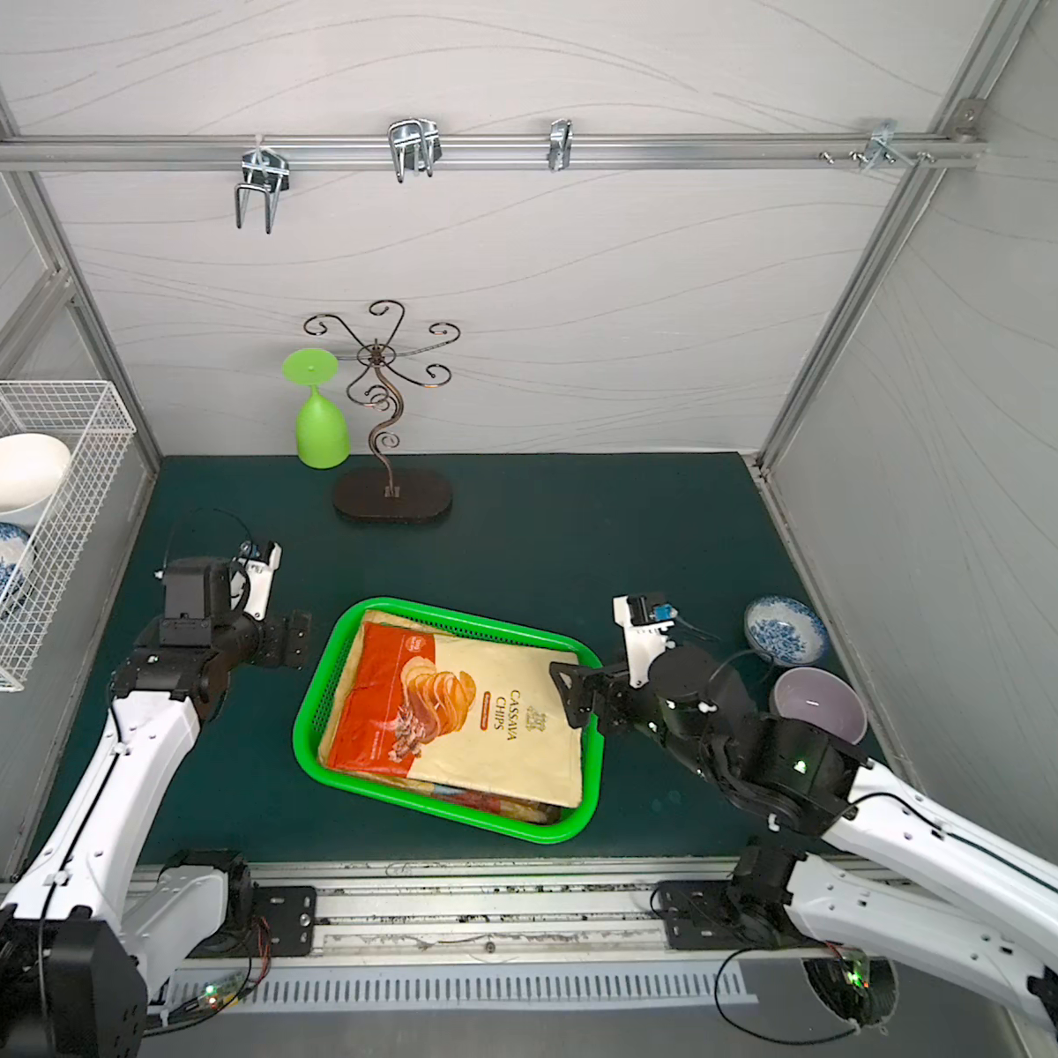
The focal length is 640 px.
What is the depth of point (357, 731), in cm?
77.9
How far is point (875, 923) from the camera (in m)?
0.58
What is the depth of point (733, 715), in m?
0.53
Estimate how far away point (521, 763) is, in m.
0.76
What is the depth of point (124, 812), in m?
0.46
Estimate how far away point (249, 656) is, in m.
0.71
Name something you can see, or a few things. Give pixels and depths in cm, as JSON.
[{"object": "brown Kettle chips bag", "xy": [509, 808], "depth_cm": 78.8}, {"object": "aluminium base rail", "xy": [494, 934], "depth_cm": 74.2}, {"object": "dark metal ornament stand", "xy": [364, 495], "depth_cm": 117.1}, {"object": "green plastic wine glass", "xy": [324, 448], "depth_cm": 98.8}, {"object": "pink round bowl", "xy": [821, 699], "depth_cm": 90.6}, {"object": "small blue patterned bowl", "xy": [787, 631], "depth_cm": 99.3}]
